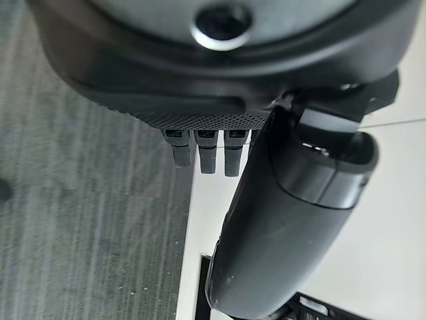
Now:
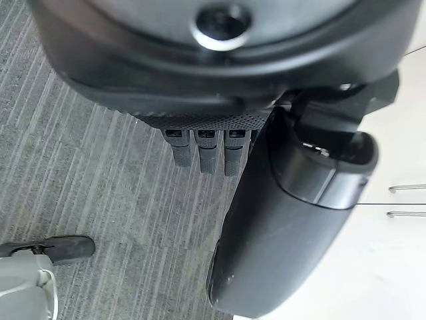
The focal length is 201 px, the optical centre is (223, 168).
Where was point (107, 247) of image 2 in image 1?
[28, 191]
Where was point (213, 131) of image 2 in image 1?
on the gripper
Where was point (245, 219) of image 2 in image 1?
on the gripper
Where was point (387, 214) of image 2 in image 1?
hidden
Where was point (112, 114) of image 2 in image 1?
[14, 31]
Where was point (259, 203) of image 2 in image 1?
on the gripper
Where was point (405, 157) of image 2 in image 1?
hidden
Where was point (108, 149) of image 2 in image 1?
[13, 76]
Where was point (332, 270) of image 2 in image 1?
hidden
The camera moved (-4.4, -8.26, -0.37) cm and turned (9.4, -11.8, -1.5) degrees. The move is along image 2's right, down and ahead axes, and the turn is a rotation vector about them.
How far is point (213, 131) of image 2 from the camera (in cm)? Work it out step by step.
Same point in image 1: it moves with the camera, so can't triangulate
Depth by eye ≈ 14.3 cm
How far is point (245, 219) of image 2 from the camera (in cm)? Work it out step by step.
Same point in image 1: it moves with the camera, so can't triangulate
Depth by eye ≈ 6.7 cm
